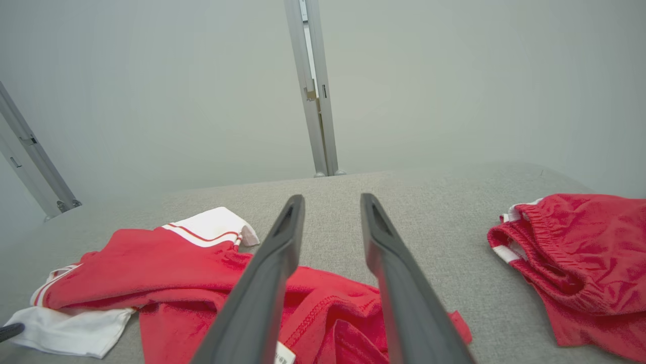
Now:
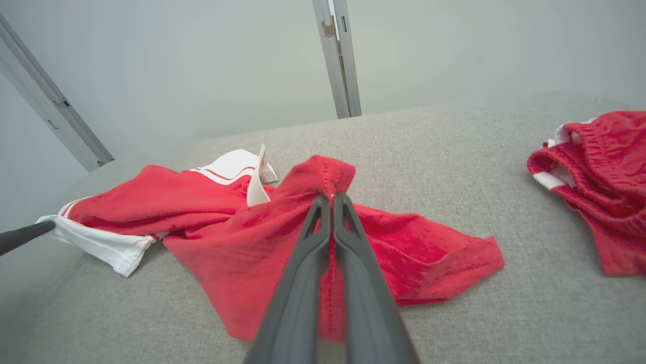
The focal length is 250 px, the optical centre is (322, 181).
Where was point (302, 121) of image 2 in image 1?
[281, 172]
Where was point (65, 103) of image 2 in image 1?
[33, 140]
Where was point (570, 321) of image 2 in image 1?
out of view
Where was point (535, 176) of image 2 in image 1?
[494, 249]
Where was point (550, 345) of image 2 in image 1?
out of view
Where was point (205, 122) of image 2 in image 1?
[182, 168]
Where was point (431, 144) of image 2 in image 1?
[404, 211]
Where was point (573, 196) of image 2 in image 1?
[527, 271]
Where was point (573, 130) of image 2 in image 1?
[523, 211]
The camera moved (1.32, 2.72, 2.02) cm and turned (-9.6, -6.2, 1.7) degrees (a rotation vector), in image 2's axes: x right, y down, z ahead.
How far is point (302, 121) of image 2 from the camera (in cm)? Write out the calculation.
In image 1: (281, 172)
Lens distortion: small
Without the rotation = (281, 172) rotated by (9.6, 6.2, -1.7) degrees = (307, 131)
Disparity in y = 131 - 121 = 10 px
Pixels from centre = 131 - 181 = -50 px
Depth = (focal length × move down - pixels from centre × move ahead) / disparity = (250 × 2.72 - (-50) × 2.02) / 10 = (680 - (-101)) / 10 = 781 / 10 = 78.1 cm
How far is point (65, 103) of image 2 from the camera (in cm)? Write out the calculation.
In image 1: (33, 140)
Lens distortion: too large to triangulate
Depth ≈ 88.1 cm
